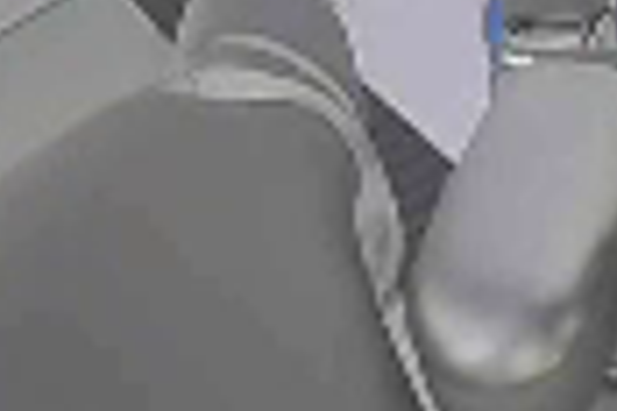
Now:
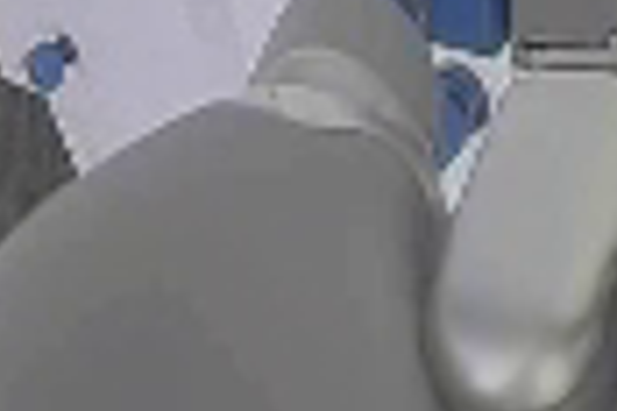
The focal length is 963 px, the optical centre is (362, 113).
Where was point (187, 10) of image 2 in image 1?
out of view
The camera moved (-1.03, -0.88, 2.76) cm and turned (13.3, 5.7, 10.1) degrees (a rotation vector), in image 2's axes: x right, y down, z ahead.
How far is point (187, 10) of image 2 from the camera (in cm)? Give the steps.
In image 1: out of view, so can't triangulate
Depth ≈ 23.0 cm
